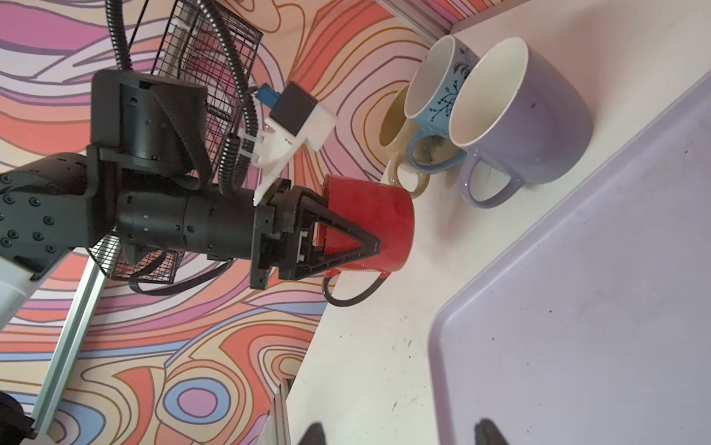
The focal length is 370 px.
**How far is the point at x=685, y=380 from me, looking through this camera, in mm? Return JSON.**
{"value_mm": 170}

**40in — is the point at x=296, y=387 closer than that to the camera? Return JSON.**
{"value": true}

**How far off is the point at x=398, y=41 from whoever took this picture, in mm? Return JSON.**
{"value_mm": 697}

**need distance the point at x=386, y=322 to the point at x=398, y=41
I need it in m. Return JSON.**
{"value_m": 0.497}

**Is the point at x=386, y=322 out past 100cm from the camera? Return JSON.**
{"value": false}

